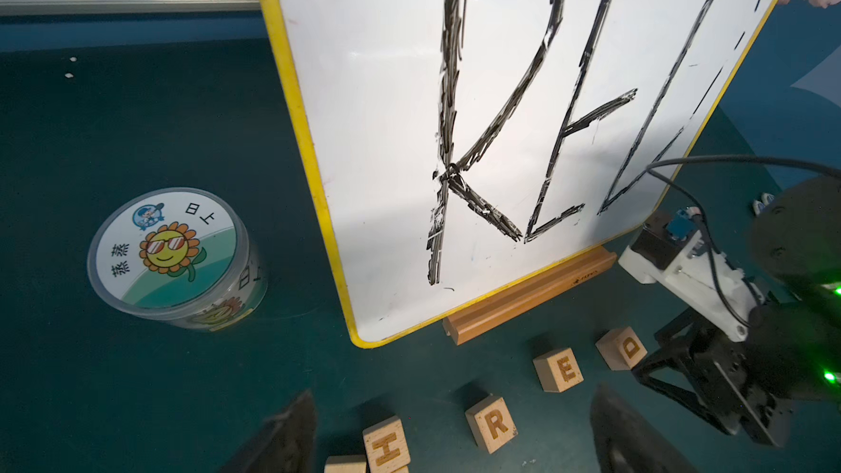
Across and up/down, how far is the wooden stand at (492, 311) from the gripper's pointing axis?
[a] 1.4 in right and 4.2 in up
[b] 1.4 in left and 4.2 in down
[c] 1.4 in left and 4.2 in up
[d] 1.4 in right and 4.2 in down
d
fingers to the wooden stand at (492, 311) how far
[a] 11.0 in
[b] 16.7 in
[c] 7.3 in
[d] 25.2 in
c
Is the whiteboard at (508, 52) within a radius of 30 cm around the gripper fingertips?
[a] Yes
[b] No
a
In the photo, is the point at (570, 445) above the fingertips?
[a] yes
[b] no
b
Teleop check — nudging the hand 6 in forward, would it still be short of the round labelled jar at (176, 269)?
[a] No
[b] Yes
a
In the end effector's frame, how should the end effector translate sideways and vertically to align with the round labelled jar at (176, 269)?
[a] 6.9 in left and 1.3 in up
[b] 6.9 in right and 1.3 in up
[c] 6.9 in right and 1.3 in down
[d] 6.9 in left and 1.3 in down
d
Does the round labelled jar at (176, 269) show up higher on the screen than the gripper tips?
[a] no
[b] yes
b
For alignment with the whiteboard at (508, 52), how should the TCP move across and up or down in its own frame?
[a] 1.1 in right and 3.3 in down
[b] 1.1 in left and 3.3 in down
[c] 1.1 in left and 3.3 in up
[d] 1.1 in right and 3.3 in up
d
